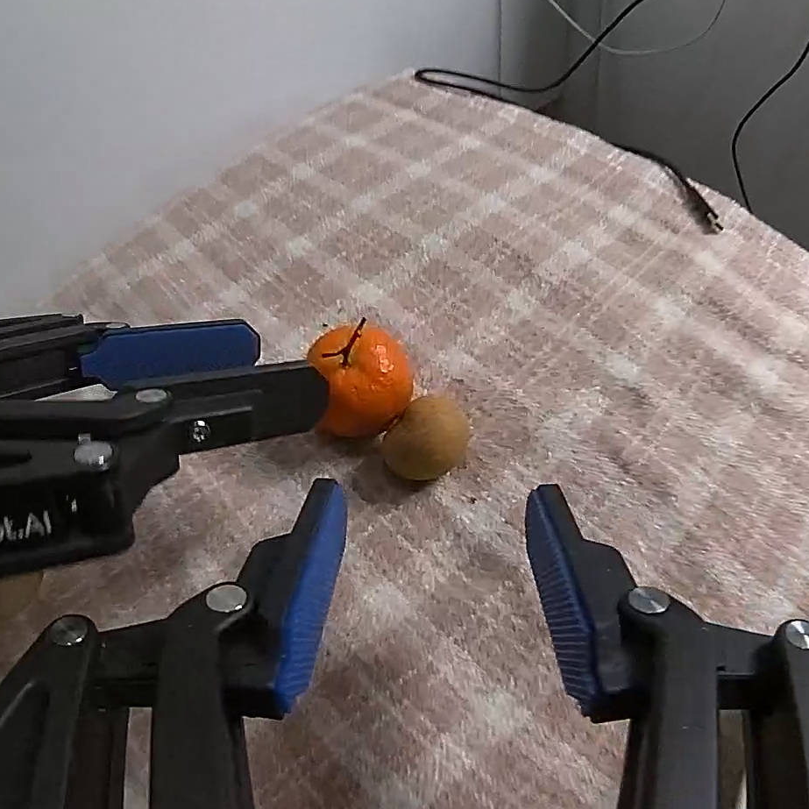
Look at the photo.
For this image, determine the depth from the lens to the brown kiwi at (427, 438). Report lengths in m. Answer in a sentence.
The camera sees the brown kiwi at (427, 438) at a depth of 0.163 meters.
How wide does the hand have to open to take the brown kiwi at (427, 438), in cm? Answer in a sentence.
For the brown kiwi at (427, 438), the width is 3.0 centimeters.
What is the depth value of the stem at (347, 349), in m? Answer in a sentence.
The distance from the camera to the stem at (347, 349) is 0.168 meters.
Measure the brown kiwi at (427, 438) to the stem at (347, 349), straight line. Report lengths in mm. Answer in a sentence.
The estimated distance from the stem at (347, 349) to the brown kiwi at (427, 438) is 37 millimeters.
